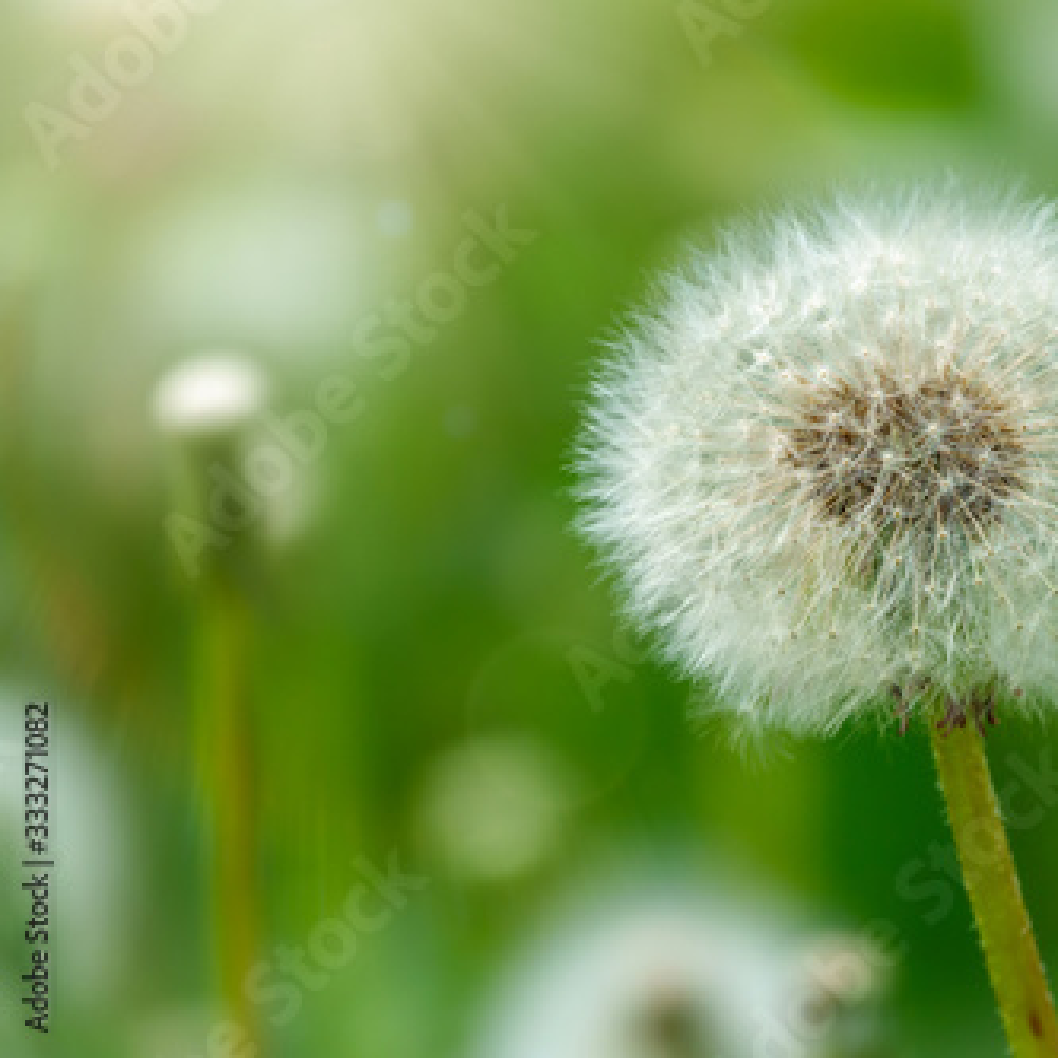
How far off is the dark center of seed head from whoever took this picture? A rough figure will do. 8 inches
Please report the distance between the lens and the dandelion seed at (900, 459). A rough figure will do. 8 inches
